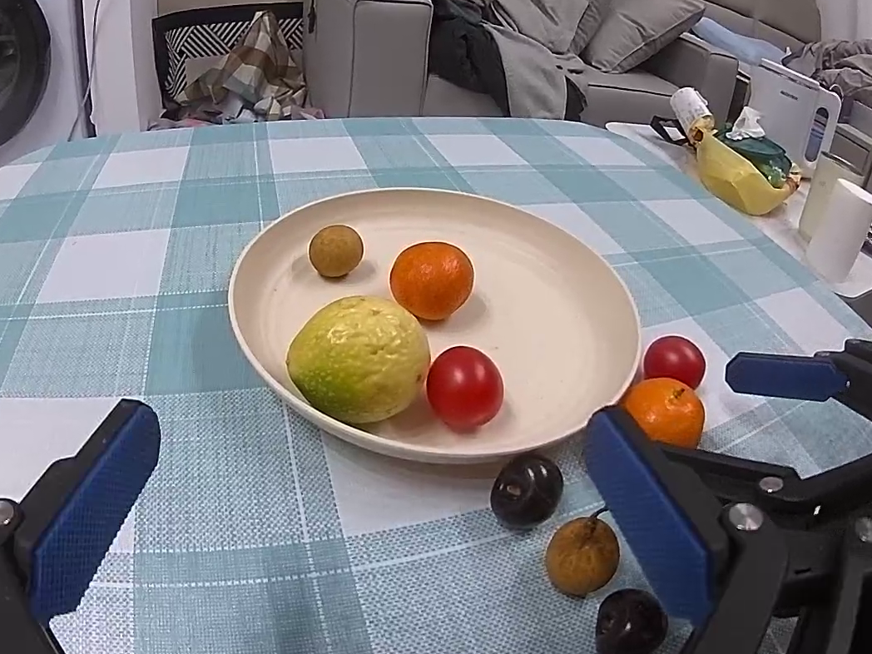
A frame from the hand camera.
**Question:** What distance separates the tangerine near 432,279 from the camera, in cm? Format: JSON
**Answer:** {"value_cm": 23.2}

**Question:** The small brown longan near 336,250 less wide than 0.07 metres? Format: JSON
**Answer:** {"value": true}

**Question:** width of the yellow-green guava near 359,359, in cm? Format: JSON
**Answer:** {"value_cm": 4.8}

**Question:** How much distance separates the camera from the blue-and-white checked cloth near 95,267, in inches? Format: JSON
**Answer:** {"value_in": 10.9}

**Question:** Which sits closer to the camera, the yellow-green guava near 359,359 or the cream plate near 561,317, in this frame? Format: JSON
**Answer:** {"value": "yellow-green guava"}

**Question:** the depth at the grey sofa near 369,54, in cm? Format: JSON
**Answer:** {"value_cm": 105.6}

